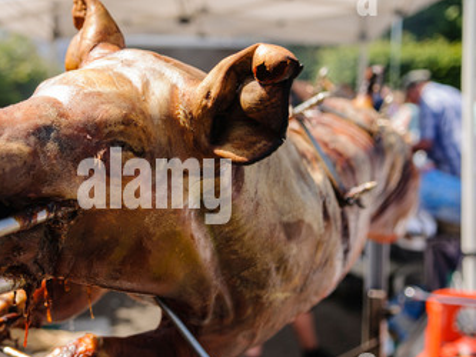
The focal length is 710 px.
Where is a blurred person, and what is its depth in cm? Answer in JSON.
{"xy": [438, 170], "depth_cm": 283.7}
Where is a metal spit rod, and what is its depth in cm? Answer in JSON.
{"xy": [200, 352], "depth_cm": 91.1}
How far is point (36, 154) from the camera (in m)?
0.728
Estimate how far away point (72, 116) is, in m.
0.761
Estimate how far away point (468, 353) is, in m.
1.607
